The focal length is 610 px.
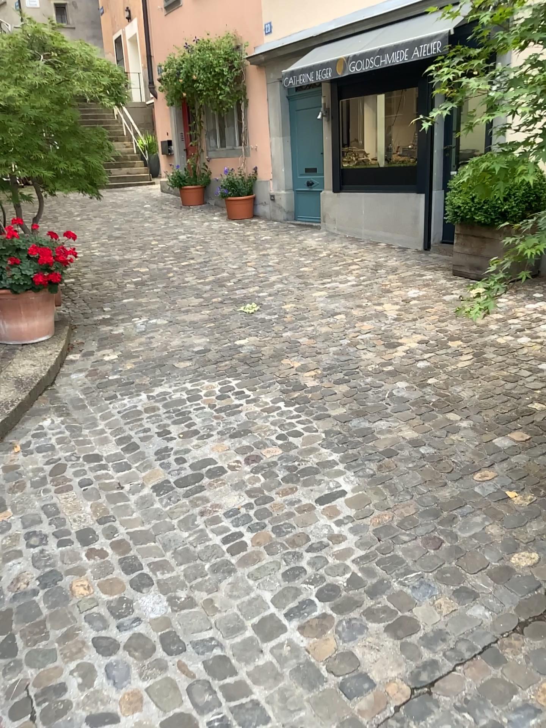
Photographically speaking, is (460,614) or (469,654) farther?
(460,614)

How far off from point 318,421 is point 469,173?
1731mm

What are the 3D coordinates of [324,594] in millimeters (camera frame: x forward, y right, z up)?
(2135, 184, -840)

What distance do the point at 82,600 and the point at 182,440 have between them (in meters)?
1.19

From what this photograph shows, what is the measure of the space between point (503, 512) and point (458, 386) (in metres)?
1.26

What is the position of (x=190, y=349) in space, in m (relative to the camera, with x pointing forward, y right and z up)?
(4.50, -0.60, 0.05)

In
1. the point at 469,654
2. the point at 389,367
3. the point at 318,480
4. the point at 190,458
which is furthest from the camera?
the point at 389,367

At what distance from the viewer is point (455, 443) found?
10.0 ft

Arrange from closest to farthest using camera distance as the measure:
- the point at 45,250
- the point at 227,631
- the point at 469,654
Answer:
the point at 469,654 → the point at 227,631 → the point at 45,250

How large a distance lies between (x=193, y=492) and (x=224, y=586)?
0.64m

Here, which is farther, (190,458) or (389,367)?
(389,367)

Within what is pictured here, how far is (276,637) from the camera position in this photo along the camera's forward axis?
1968mm

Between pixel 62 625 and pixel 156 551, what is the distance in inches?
17.8

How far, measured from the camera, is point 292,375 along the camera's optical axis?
396cm

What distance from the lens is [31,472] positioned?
2.94m

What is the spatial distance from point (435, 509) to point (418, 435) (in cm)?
64

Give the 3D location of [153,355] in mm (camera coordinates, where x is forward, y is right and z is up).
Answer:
(4418, -862, 4)

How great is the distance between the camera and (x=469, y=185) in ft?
6.43

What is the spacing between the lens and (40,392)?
3.82 meters

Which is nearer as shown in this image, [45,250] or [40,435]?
[40,435]

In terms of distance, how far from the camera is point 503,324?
4758 millimetres

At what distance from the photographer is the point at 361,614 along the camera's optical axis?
2.04 meters

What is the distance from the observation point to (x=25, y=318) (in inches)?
174
